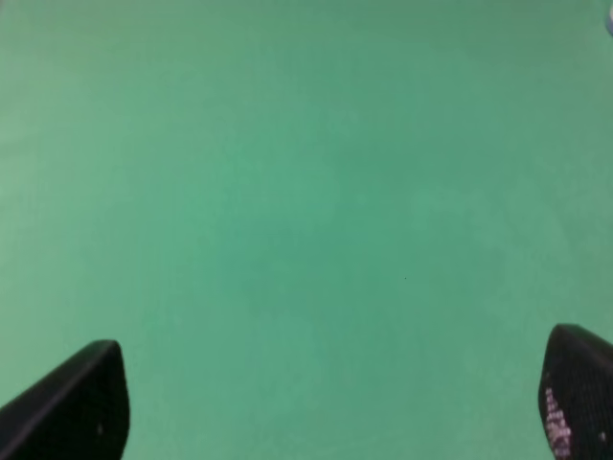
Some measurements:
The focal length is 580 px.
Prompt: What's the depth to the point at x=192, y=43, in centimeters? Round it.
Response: around 50cm

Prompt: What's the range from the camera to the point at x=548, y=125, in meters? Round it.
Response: around 0.46m

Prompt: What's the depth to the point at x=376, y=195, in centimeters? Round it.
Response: around 42cm

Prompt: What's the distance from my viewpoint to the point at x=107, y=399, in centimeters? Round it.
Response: around 10cm

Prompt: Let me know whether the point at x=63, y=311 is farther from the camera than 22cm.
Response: yes

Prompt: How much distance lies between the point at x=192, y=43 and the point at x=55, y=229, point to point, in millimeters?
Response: around 203mm

